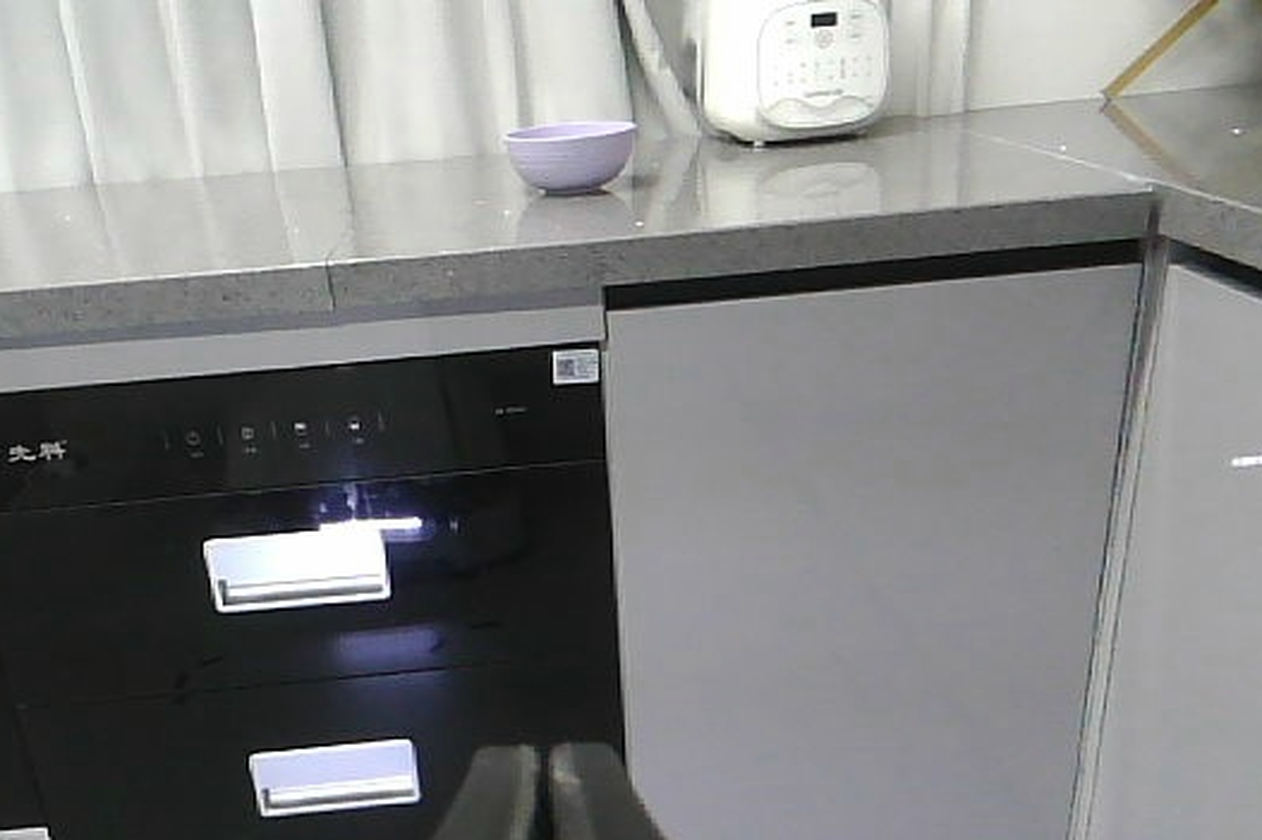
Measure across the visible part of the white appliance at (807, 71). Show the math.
Actual size ≈ 23.1 cm
Edge pixels: (700, 71), (889, 71)
Size in pixels = 889 - 700 = 189 px
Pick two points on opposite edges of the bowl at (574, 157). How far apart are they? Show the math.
Actual size ≈ 11.6 cm
Edge pixels: (511, 157), (628, 157)
Size in pixels = 628 - 511 = 117 px
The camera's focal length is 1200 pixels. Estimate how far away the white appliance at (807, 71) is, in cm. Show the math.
Distance = focal length × actual size / size in pixels = 1200 × 23.1 / 189 = 146.7 cm
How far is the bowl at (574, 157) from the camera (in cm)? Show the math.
Distance = focal length × actual size / size in pixels = 1200 × 11.6 / 117 = 119.0 cm
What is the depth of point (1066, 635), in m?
1.185
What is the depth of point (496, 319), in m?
1.028
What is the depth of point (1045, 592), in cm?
116.3
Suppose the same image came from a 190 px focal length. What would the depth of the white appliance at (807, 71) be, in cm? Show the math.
Distance = focal length × actual size / size in pixels = 190 × 23.1 / 189 = 23.2 cm
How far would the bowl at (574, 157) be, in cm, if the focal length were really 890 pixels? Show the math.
Distance = focal length × actual size / size in pixels = 890 × 11.6 / 117 = 88.2 cm
